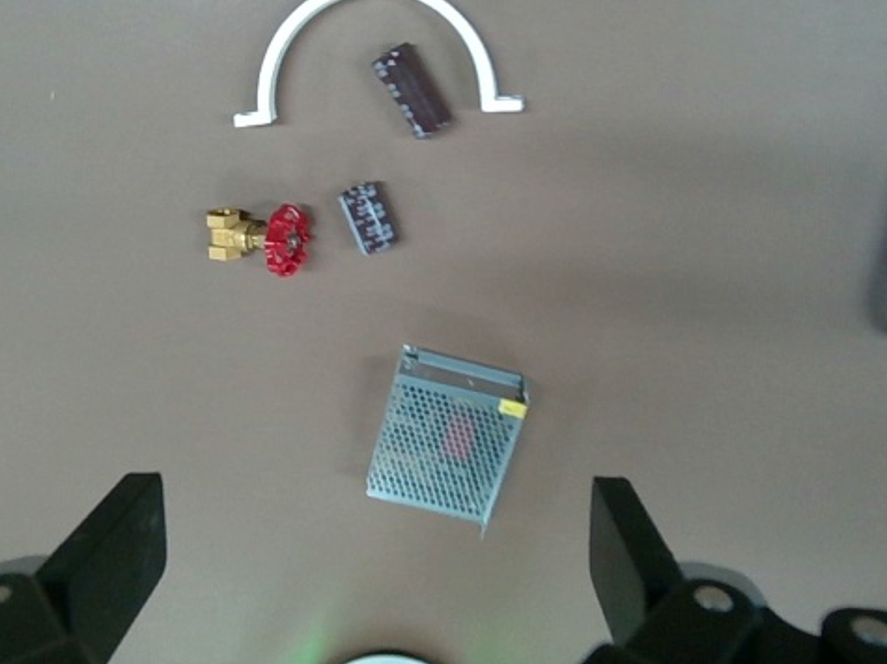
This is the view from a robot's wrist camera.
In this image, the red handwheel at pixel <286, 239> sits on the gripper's left.
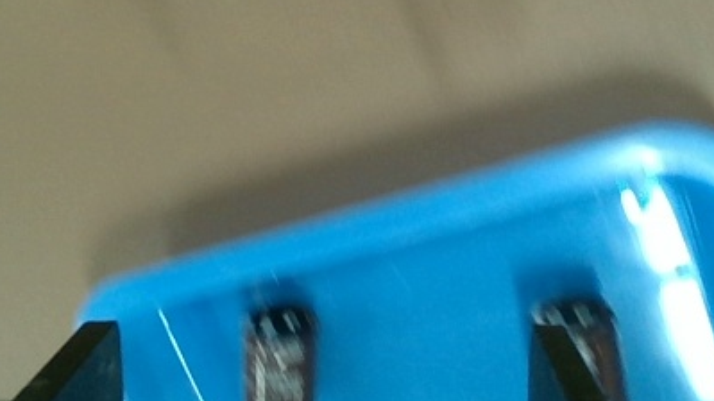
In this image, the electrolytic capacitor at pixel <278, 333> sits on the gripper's left.
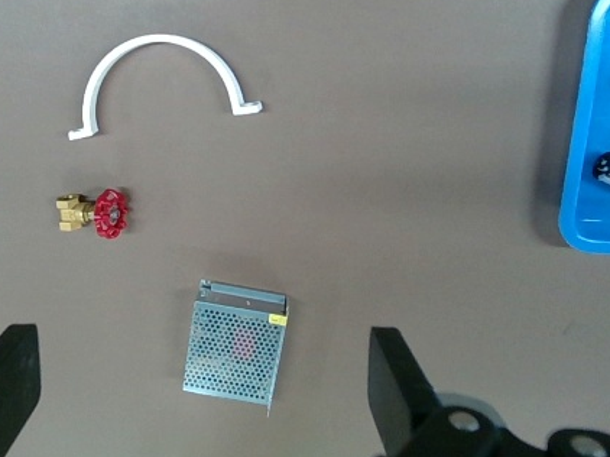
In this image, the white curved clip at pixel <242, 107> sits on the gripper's right.
